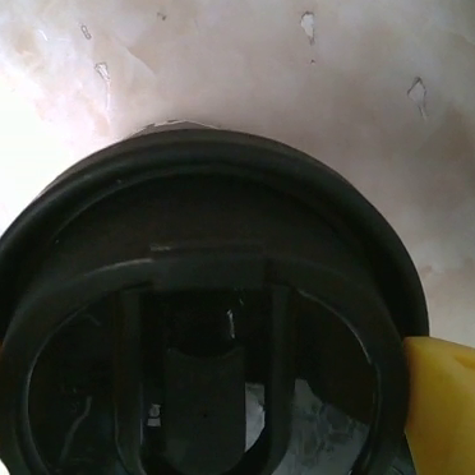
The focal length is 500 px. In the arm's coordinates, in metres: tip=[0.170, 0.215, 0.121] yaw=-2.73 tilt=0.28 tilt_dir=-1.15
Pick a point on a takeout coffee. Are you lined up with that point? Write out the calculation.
Takeout coffee: pixel (199, 245)
Where the gripper would land: (202, 363)
Error right in the picture ≈ 0.000 m
Error up in the picture ≈ 0.027 m
Picture right, in the arm's axes = (cos(yaw), sin(yaw)) = (cos(-2.73), sin(-2.73)) = (-0.916, -0.400)
Picture up, in the arm's axes = (-sin(yaw), cos(yaw)) = (0.400, -0.916)
Move = error right · picture right + error up · picture up = 0.000 · (-0.916, -0.400) + 0.027 · (0.400, -0.916) = (0.011, -0.025) m
Goal = tip + move = (0.170, 0.215) + (0.011, -0.025) = (0.181, 0.190) m
Distance to move = √(0.011² + (-0.025)²) = 0.027 m
Lined up (within 0.02 m)? 0.027 ≥ 0.02, so no
